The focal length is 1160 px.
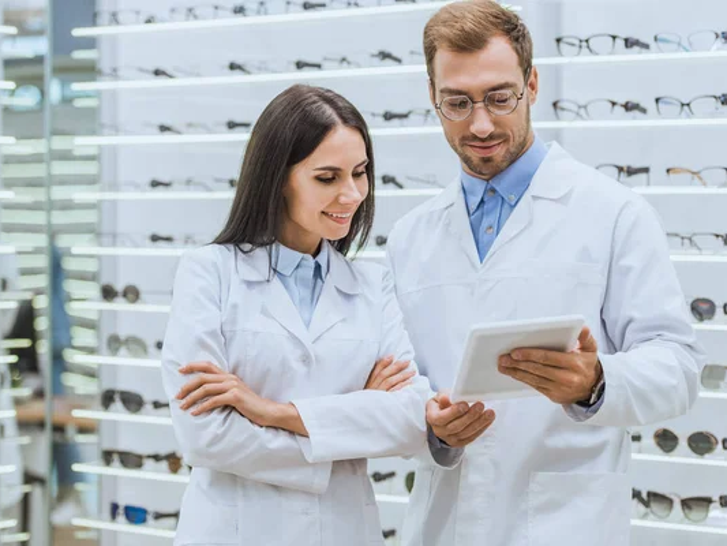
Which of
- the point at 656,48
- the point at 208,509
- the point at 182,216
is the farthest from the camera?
the point at 182,216

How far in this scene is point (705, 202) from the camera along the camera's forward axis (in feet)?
15.1

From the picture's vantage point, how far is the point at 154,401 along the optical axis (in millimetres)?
5304

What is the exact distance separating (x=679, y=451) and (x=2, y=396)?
2.93m

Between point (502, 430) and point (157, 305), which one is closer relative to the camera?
point (502, 430)

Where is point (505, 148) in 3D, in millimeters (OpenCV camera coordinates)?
(311, -274, 2555)

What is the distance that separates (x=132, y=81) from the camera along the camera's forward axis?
526 cm

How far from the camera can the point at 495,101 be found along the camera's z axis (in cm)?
249

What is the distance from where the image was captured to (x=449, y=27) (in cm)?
252

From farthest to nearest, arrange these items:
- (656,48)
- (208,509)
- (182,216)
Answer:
(182,216)
(656,48)
(208,509)

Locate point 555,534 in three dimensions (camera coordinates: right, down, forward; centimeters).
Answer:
(40, 55, 245)

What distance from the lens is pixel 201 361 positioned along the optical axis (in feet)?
7.69

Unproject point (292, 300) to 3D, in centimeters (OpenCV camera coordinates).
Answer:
(-15, 6, 247)

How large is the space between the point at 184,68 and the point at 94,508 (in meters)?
2.10

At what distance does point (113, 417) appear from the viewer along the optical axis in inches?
208

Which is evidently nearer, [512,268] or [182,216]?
[512,268]

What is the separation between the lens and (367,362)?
2.47 meters

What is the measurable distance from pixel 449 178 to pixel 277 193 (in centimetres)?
252

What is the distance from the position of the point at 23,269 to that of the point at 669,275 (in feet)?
11.5

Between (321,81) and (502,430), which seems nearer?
(502,430)

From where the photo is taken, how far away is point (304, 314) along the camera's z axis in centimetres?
248

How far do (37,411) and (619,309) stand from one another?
3472mm

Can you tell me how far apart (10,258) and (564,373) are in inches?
143
